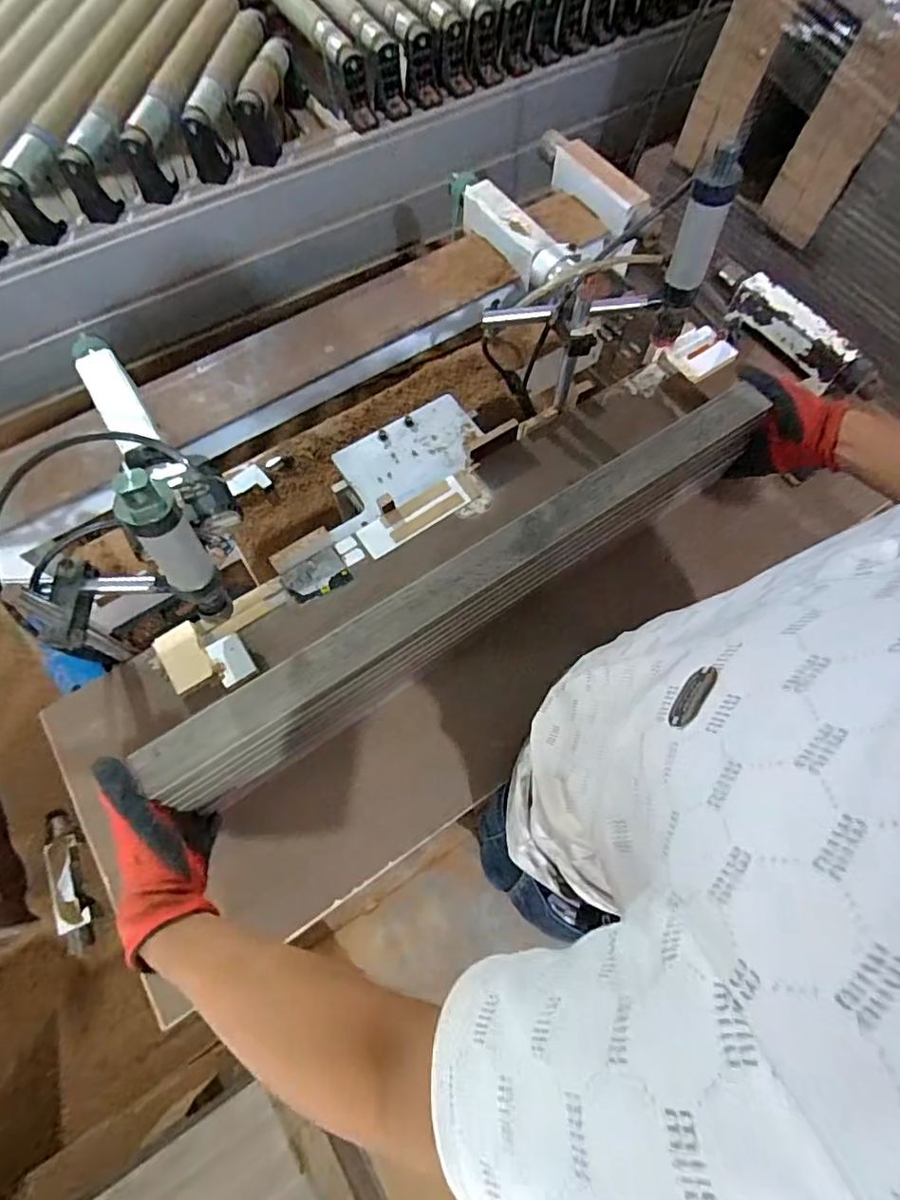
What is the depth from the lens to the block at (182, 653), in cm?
66.9
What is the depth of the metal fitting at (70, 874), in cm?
127.2
